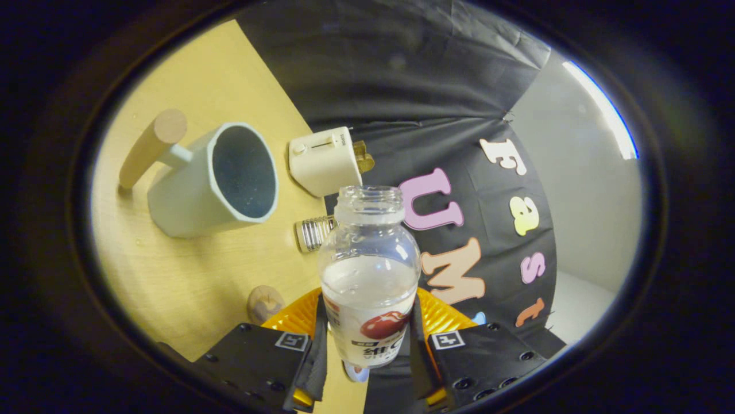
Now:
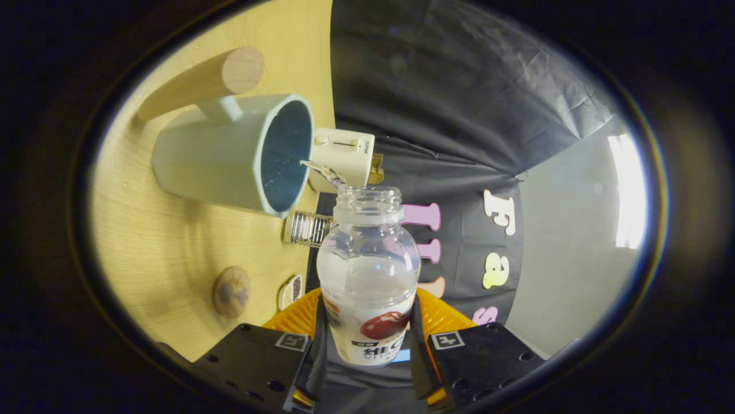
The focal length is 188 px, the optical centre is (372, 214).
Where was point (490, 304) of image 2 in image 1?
[533, 251]
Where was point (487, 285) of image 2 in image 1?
[521, 232]
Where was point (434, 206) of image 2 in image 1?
[438, 170]
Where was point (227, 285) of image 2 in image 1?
[259, 304]
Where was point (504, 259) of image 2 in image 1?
[527, 199]
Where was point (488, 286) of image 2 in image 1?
[523, 232]
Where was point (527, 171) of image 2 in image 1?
[511, 110]
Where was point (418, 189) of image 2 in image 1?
[416, 160]
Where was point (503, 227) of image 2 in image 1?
[513, 169]
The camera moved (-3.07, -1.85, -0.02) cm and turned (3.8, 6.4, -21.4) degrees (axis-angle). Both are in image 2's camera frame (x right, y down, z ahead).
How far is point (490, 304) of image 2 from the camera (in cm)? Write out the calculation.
Same point in image 1: (533, 251)
Lens distortion: too large to triangulate
Estimated depth ≈ 86.6 cm
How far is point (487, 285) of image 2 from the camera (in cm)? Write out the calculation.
Same point in image 1: (521, 232)
Lens distortion: too large to triangulate
Estimated depth ≈ 89.9 cm
